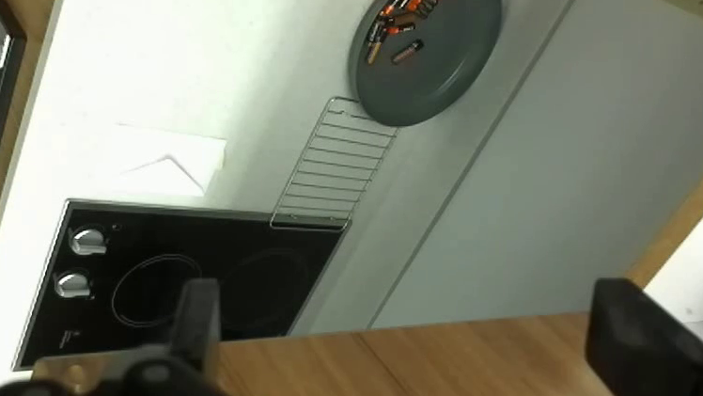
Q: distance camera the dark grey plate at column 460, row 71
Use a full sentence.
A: The dark grey plate at column 460, row 71 sits 0.997 m from the camera.
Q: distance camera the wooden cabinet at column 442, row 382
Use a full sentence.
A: The wooden cabinet at column 442, row 382 sits 0.379 m from the camera.
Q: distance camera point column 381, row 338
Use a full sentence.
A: Point column 381, row 338 sits 0.392 m from the camera.
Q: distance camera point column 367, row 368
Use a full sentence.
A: Point column 367, row 368 sits 0.362 m from the camera.
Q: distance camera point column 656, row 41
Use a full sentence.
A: Point column 656, row 41 sits 0.881 m from the camera.
